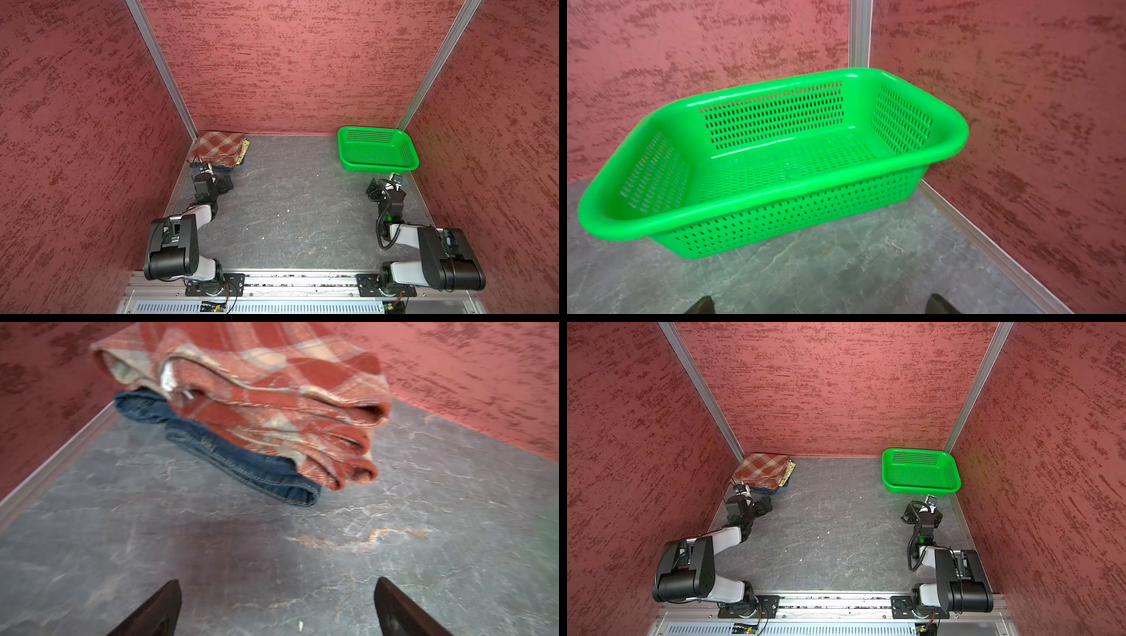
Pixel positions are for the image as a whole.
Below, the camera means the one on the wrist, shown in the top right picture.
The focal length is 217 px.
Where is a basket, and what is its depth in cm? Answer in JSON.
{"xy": [746, 204], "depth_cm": 16.9}
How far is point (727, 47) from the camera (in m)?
0.372
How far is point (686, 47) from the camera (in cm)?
35.3
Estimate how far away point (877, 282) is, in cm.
21.2
